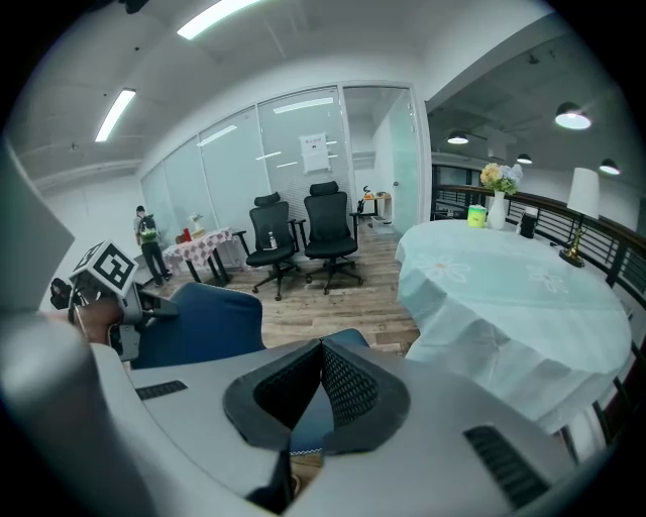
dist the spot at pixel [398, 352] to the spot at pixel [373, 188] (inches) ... 173.6
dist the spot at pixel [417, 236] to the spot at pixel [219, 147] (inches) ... 106.3
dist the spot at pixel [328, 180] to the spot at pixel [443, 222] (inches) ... 58.7
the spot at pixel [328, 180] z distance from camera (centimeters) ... 177.1
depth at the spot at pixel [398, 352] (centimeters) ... 83.3
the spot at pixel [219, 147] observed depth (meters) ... 1.645
